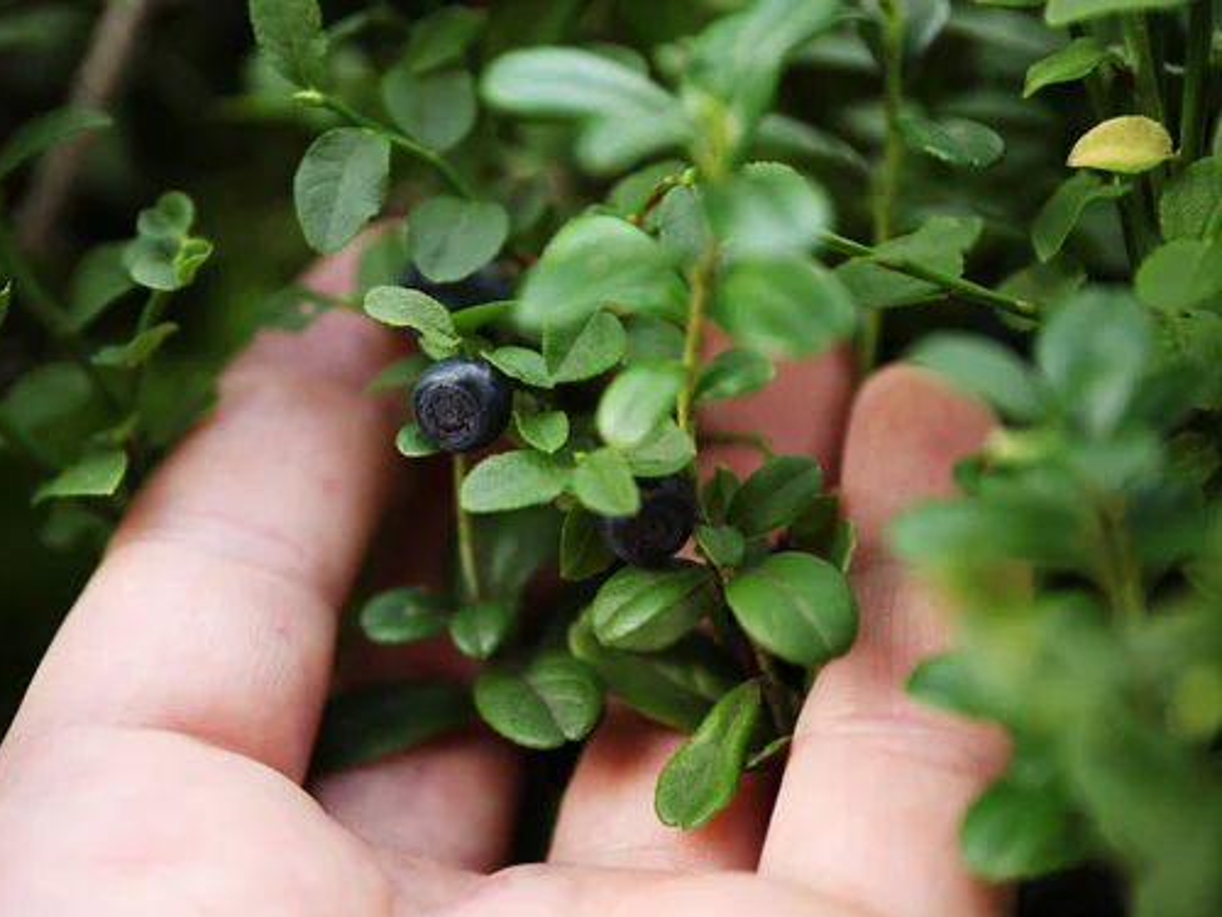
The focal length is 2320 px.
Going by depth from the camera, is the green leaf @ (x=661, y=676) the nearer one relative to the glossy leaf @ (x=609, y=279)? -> No
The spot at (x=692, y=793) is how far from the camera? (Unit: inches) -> 6.8
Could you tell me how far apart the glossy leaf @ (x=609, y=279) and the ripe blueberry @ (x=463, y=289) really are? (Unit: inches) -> 1.8
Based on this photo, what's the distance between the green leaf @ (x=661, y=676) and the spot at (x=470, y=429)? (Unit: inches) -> 1.1
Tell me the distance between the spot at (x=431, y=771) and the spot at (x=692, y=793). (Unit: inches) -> 1.2
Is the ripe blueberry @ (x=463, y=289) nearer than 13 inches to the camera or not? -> Yes
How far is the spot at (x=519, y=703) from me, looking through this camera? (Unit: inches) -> 7.3
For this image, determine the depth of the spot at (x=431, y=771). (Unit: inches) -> 7.8
